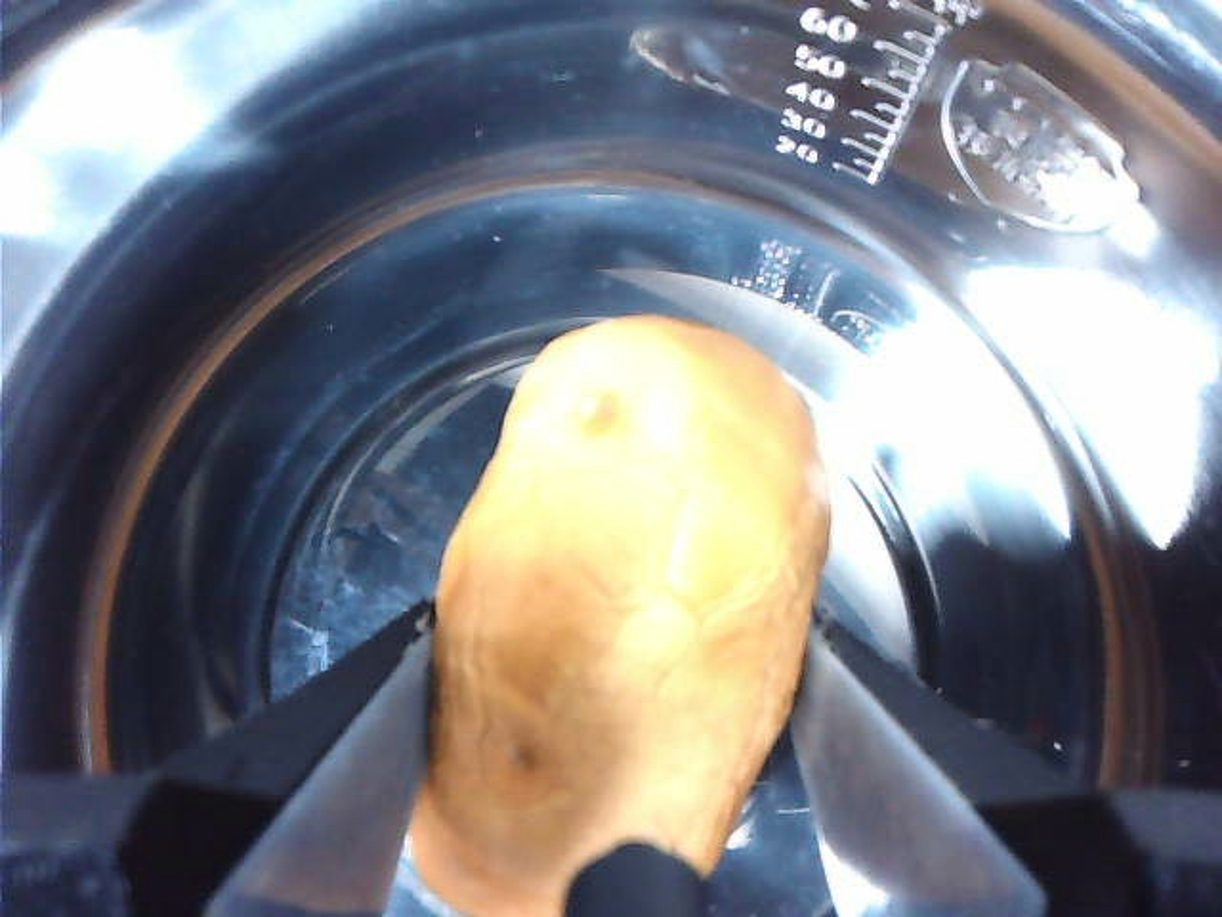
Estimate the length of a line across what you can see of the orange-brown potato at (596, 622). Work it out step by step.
Real size ≈ 4.8 cm
Opposite edges: (438, 591), (802, 663)
Apparent size = √((802 − 438)² + (663 − 591)²) = 371 px
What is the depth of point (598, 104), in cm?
13.0
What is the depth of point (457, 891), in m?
0.108
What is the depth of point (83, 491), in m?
0.139
